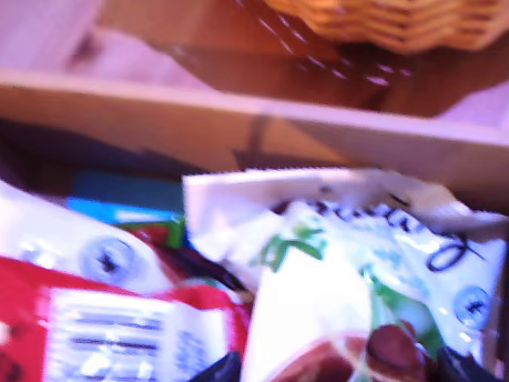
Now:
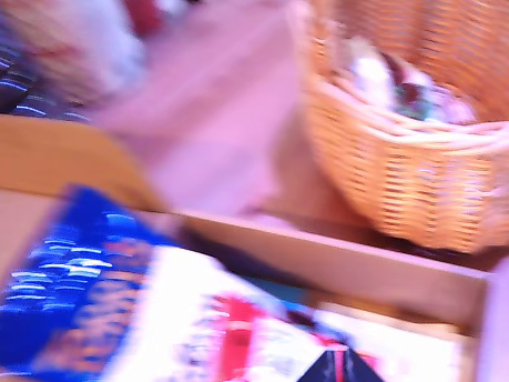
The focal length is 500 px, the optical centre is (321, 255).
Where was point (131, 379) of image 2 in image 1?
out of view
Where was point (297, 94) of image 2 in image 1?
out of view
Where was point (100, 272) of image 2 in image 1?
out of view
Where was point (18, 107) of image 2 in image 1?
out of view
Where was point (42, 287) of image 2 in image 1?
out of view
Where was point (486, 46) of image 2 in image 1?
out of view
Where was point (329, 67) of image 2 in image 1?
out of view
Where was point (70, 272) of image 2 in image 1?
out of view
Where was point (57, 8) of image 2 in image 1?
out of view
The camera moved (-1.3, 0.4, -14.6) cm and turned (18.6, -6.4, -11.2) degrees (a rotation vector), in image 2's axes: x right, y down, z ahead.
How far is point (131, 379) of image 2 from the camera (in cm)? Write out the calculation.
Match in image 1: out of view, so can't triangulate
Depth by eye ≈ 25.7 cm
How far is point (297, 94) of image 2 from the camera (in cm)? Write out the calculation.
Match in image 1: out of view, so can't triangulate
Depth by eye ≈ 47.1 cm
